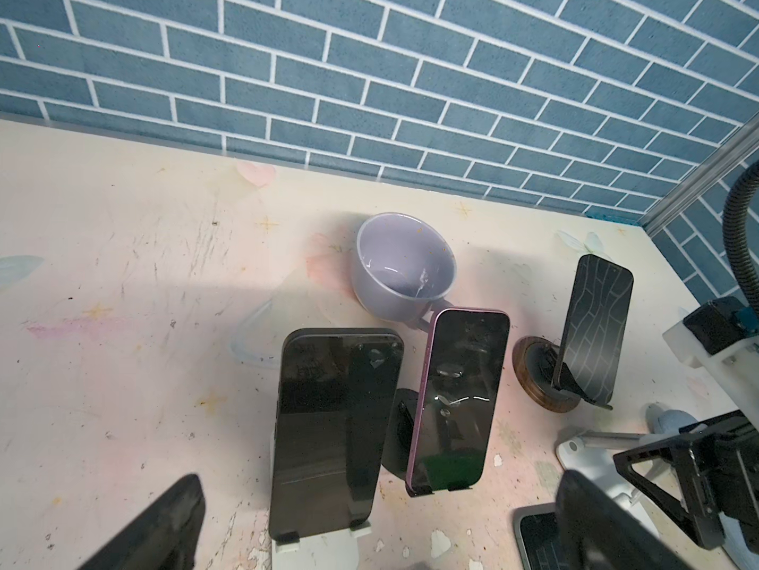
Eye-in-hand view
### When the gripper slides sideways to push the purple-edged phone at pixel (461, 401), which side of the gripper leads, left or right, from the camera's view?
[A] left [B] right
[B]

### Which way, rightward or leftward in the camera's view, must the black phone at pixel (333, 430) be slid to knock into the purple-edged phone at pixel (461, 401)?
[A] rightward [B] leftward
[A]

